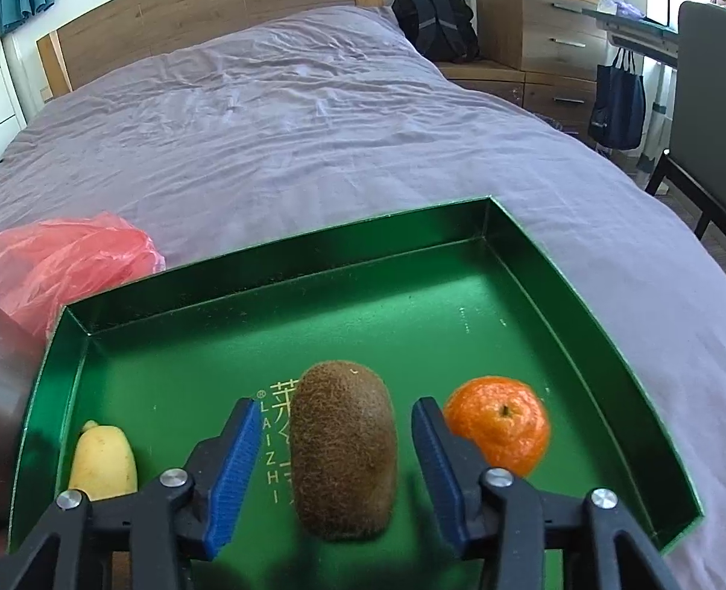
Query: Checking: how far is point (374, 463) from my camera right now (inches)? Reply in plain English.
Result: The z-distance from the camera to point (374, 463) is 4.6 in.
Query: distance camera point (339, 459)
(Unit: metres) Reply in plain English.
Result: Along the camera's viewing axis, point (339, 459) is 0.116 m out.
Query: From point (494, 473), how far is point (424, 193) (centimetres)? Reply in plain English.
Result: In the real scene, point (494, 473) and point (424, 193) are separated by 24.5 cm, point to point.
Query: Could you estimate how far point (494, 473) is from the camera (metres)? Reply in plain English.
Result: From the viewpoint of this photo, point (494, 473) is 0.077 m away.
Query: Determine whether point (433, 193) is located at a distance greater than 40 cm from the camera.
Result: no
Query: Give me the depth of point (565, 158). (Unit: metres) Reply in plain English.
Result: Relative to the camera, point (565, 158) sits at a depth of 0.355 m.
